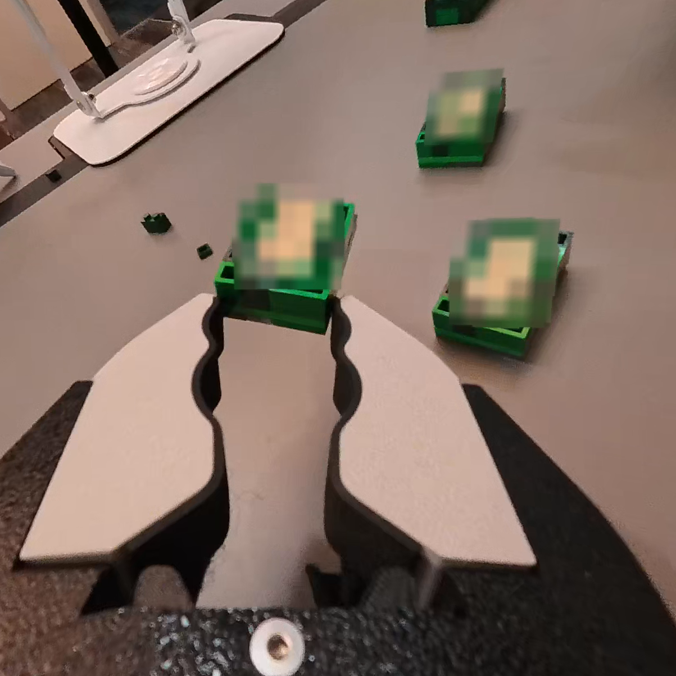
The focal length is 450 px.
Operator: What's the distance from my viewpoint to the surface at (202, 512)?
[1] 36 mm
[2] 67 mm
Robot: 2
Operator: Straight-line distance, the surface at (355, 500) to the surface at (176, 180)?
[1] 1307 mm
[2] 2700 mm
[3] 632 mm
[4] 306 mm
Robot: 4
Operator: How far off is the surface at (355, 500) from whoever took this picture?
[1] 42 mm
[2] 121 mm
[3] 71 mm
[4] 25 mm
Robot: 3
